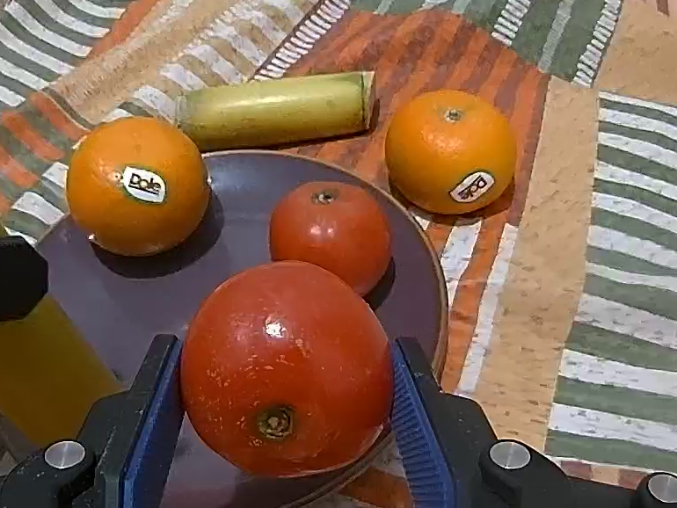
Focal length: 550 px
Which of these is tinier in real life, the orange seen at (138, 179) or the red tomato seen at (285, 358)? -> The red tomato.
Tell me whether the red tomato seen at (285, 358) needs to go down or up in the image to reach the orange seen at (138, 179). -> Up.
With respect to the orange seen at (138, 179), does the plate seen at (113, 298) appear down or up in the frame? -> Down.
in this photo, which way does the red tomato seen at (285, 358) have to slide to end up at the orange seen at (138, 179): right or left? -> Left.
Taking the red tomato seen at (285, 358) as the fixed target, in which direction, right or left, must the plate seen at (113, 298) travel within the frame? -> Right.
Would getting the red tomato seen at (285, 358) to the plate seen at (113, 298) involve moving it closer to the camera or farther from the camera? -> Farther.
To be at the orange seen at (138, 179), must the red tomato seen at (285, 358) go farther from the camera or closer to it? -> Farther.
